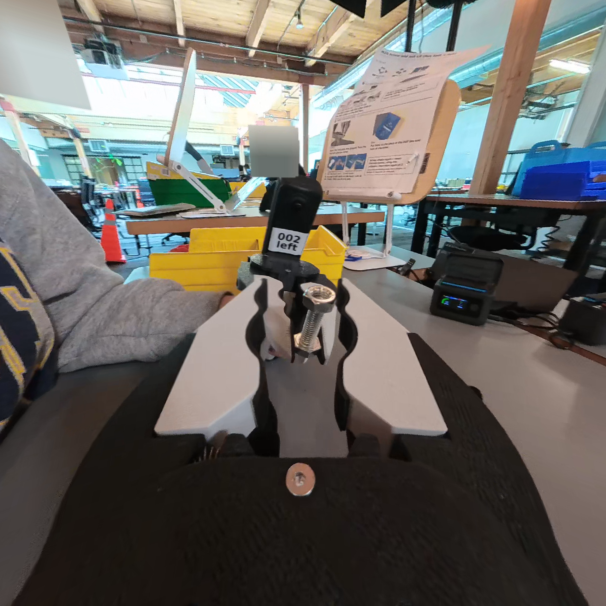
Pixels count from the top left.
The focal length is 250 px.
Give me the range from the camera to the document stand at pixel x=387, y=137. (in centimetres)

It's about 58 cm away.

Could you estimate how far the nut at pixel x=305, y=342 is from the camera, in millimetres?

152 mm.

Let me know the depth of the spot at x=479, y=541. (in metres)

The spot at x=479, y=541 sits about 0.04 m away.

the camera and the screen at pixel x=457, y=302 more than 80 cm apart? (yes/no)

No.

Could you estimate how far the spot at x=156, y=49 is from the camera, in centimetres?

445 cm from the camera.

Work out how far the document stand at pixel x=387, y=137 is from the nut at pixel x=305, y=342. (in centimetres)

roughly 62 cm

